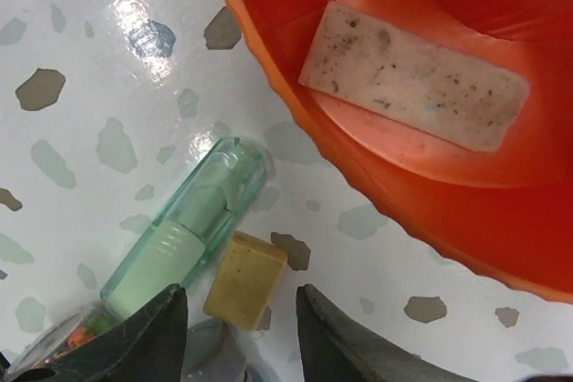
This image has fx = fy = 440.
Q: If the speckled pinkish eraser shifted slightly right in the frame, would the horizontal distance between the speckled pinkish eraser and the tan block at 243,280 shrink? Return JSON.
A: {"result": "no"}
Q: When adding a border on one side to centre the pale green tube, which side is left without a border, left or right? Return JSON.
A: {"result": "right"}
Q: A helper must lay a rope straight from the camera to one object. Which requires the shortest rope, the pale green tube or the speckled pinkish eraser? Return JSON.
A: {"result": "the speckled pinkish eraser"}
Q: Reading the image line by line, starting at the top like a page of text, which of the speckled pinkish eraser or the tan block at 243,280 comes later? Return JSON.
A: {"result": "the tan block"}
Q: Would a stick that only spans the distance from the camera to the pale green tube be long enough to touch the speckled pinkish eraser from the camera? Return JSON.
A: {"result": "yes"}
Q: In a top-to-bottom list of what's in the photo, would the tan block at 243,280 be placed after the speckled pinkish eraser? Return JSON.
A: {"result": "yes"}
